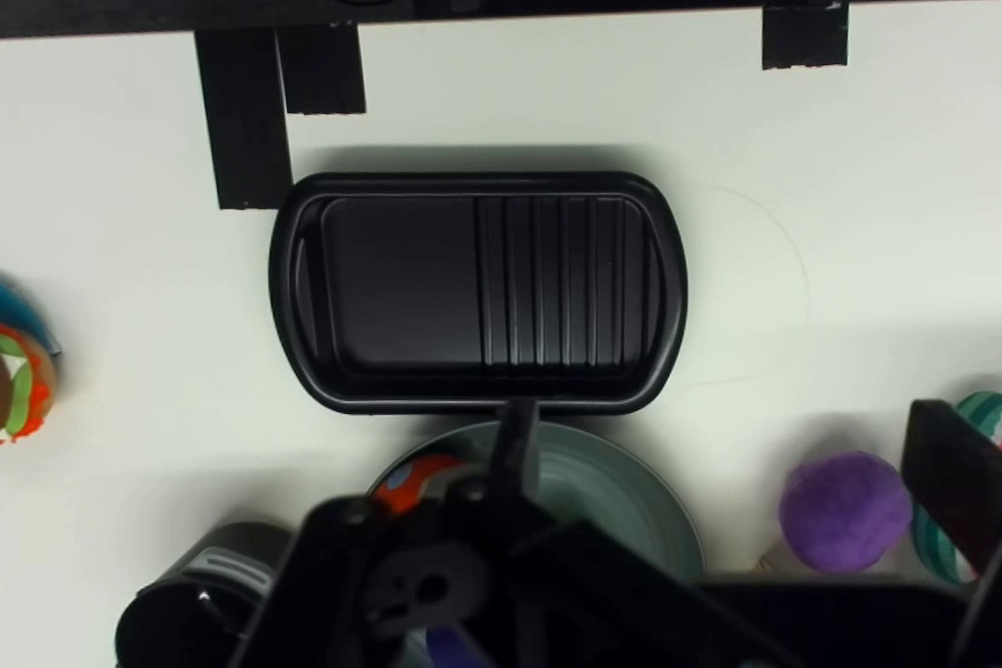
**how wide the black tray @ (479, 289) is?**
15.0cm

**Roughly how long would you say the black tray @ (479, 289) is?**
25.5cm

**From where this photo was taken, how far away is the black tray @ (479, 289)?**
44.5cm

